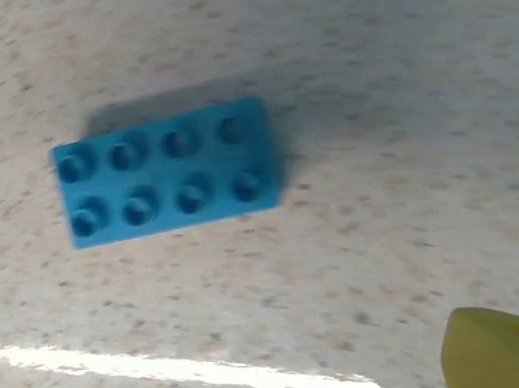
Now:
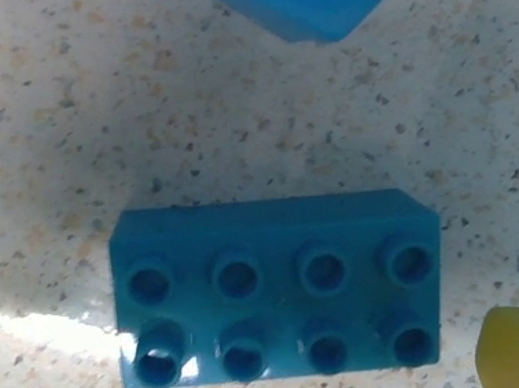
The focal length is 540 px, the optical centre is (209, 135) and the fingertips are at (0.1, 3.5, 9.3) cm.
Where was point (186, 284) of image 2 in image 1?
[93, 169]
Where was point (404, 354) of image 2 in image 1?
[244, 195]
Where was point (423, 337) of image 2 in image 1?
[256, 179]
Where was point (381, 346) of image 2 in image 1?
[228, 192]
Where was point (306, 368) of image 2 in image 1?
[180, 214]
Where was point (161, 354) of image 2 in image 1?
[87, 218]
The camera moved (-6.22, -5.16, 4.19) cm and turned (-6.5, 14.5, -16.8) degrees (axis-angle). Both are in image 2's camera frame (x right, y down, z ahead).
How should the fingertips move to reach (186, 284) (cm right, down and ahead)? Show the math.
Same point in image 1: (93, 169)
Lens distortion: small
Corrected for the turn = (93, 169) rotated by (6.5, -14.5, 16.8) degrees = (-57, 49)
Disparity in x = -57 - 186 = -243 px
Pixels from centre = -57 - 209 = -266 px
Depth = (focal length × move right - pixels from centre × move ahead) / disparity = (540 × (-6.22) - (-266) × 4.19) / (-243) = (-3358.8 - (-1114.54)) / (-243) = -2244.26 / (-243) = 9.2 cm
Right of the camera = (x - centre x) × depth / focal length = (186 - 209) × 9.2 / 540 = -0.4 cm
Down from the camera = (y - centre y) × depth / focal length = (284 - 135) × 9.2 / 540 = 2.5 cm
Offset = (right, down, depth) - fingertips = (-0.4, 2.5, 9.2) - (0.1, 3.5, 9.3) = (-0.5, -1.0, -0.1) cm
Would the fingertips close on that exact spot? yes
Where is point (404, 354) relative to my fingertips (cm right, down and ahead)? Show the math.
Same point in image 1: (244, 195)
Lens distortion: small
Corrected for the turn = (244, 195) rotated by (6.5, -14.5, 16.8) degrees = (98, 122)
Disparity in x = 98 - 404 = -306 px
Pixels from centre = 98 - 209 = -111 px
Depth = (focal length × move right - pixels from centre × move ahead) / disparity = (540 × (-6.22) - (-111) × 4.19) / (-306) = (-3358.8 - (-465.09)) / (-306) = -2893.71 / (-306) = 9.5 cm
Right of the camera = (x - centre x) × depth / focal length = (404 - 209) × 9.5 / 540 = 3.4 cm
Down from the camera = (y - centre y) × depth / focal length = (354 - 135) × 9.5 / 540 = 3.9 cm
Offset = (right, down, depth) - fingertips = (3.4, 3.9, 9.5) - (0.1, 3.5, 9.3) = (3.3, 0.4, 0.2) cm
Would the fingertips close on that exact spot? maybe
